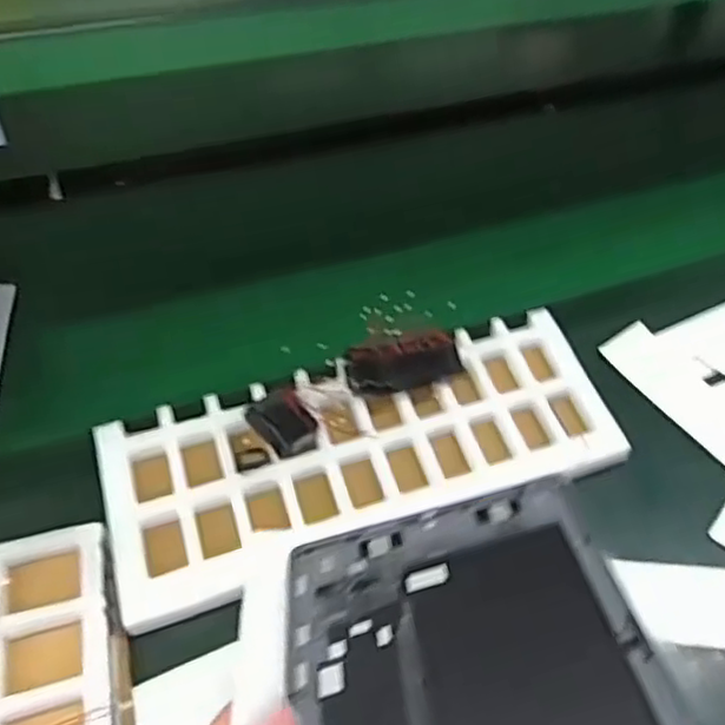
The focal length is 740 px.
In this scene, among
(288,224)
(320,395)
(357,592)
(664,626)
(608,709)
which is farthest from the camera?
(288,224)

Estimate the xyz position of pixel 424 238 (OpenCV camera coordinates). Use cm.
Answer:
(6.7, -12.9, 76.7)

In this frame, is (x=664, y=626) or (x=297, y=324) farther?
(x=297, y=324)

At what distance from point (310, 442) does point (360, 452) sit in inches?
1.47

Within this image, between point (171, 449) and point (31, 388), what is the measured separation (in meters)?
0.226

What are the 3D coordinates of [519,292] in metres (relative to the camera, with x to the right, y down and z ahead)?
(0.162, -0.072, 0.749)

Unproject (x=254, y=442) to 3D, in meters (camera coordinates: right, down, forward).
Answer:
(-0.077, 0.059, 0.568)

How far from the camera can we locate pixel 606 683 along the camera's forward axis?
0.316m

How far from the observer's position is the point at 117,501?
54.2 cm

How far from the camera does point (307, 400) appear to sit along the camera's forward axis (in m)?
0.580

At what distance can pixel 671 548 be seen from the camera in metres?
0.536

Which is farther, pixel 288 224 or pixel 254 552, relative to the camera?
pixel 288 224

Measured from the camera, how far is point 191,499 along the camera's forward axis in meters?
0.544

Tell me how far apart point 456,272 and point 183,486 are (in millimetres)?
360

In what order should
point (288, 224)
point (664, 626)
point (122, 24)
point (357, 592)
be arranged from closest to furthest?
point (357, 592) → point (664, 626) → point (288, 224) → point (122, 24)

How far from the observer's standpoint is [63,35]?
40.78 inches

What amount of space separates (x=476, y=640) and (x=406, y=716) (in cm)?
4.9

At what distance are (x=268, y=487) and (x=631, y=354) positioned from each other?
32.8cm

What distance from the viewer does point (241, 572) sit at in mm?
516

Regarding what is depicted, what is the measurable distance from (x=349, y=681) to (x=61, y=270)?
0.517 meters

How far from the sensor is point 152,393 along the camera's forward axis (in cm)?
77.3

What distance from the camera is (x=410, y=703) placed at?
34.0 cm

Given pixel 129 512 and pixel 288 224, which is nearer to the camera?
pixel 129 512
